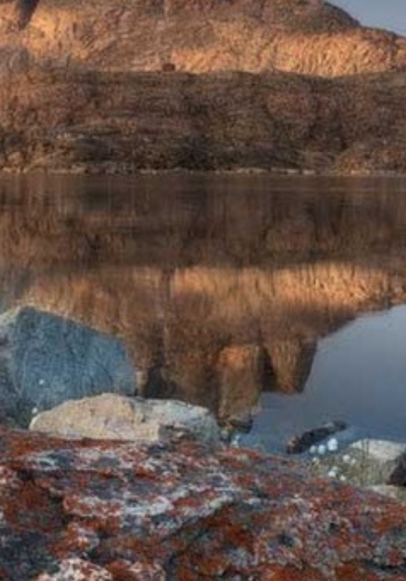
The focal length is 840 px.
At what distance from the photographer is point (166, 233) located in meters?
38.1

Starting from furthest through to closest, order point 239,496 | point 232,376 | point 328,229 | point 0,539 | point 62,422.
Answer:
point 328,229 → point 232,376 → point 62,422 → point 239,496 → point 0,539

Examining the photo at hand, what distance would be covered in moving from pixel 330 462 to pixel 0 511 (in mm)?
7818

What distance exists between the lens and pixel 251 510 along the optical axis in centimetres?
241

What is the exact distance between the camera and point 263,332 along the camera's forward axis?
18.1 meters

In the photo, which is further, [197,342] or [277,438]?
[197,342]

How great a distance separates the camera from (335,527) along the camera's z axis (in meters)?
2.39

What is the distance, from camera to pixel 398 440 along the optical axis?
11.8 metres

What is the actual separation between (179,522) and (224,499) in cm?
19

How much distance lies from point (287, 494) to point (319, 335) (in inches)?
614

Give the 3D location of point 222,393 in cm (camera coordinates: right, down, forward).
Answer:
(32, 169, 1366)

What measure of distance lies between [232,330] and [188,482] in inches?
613

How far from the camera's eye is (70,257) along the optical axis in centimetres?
2982

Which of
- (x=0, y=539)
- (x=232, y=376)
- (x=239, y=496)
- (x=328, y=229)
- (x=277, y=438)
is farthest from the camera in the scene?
(x=328, y=229)

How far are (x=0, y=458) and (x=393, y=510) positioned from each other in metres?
1.22

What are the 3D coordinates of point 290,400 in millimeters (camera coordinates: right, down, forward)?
(1402, 1776, 13515)

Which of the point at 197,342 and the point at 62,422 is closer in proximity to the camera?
the point at 62,422

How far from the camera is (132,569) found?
2067 mm

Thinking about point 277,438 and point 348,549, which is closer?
point 348,549

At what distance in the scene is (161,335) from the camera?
1770 cm

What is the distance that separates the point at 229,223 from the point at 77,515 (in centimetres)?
4141

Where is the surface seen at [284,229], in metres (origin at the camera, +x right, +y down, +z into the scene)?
(3.64, -2.65, 39.93)

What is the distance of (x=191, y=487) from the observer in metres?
2.49
